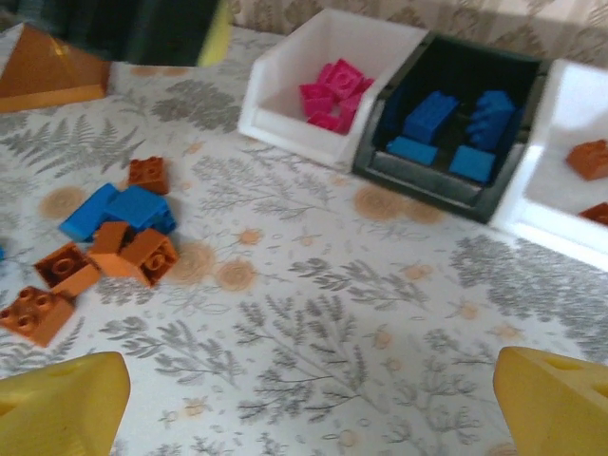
- Cropping in from just one edge, from which edge, top or bottom, would the blue brick located at [87, 218] survive longer than the small brown plastic brick located at [36, 315]? Answer in JSON.
- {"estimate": "bottom"}
- Does a leftward nudge carry the small brown plastic brick located at [36, 315] away from the centre or toward the centre of the image? Answer in JSON.
- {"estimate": "away from the centre"}
- If a marble started at the orange brick located at [150, 256] and rolled straight toward the right edge of the photo, would it cross the photo's centre line? Answer in JSON.
- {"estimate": "yes"}
- From the camera's view, which side of the orange brick located at [150, 256] faces away from the small brown plastic brick located at [36, 315], right or left, so a sideways reach there won't hit the small brown plastic brick located at [36, 315]? Answer in JSON.
- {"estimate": "right"}
- To slide the blue brick located at [87, 218] away from the centre of the photo, which side of it should you push on, left or right? Answer in JSON.
- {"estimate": "right"}
